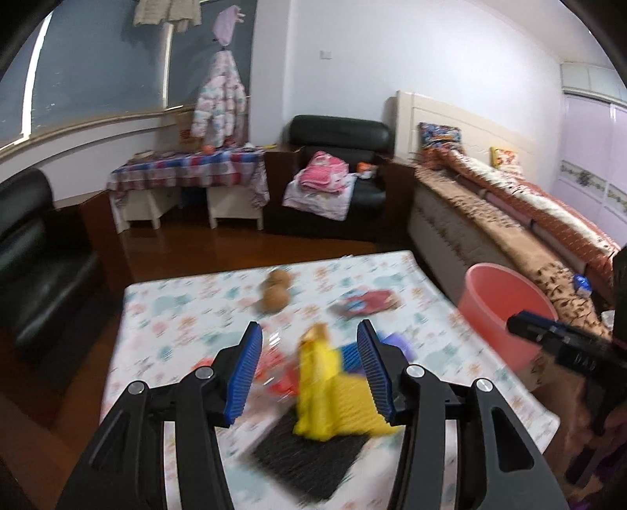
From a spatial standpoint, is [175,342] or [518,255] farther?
[518,255]

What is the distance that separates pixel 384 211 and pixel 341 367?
133.8 cm

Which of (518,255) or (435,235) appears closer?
(518,255)

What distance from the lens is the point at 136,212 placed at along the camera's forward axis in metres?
1.55

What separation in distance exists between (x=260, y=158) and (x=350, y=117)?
3.203ft

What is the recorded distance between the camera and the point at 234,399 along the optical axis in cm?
6.8

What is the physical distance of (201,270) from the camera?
1242 mm

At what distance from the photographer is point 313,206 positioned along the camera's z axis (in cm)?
138.1

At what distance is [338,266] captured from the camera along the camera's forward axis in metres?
0.42

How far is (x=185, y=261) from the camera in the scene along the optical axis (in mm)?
1306

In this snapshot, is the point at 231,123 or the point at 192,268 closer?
the point at 192,268

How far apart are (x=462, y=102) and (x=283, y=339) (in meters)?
2.43

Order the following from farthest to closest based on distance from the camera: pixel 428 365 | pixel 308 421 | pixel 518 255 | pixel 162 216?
pixel 162 216 > pixel 518 255 > pixel 428 365 > pixel 308 421

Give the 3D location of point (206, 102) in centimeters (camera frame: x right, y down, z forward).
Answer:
(-71.8, -112.4, 126.1)

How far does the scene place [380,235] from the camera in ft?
4.94

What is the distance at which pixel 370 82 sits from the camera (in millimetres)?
1557

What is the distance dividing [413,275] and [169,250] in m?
1.49

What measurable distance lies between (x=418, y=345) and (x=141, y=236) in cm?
195.6

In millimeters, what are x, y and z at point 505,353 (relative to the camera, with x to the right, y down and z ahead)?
(295, 133, 262)

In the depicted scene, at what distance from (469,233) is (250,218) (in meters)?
1.32

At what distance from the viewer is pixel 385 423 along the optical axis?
0.18 metres

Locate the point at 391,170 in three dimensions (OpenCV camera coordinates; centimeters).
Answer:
(46.9, -56.3, 128.4)

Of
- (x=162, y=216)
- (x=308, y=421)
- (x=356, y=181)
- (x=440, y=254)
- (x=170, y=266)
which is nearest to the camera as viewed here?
(x=308, y=421)
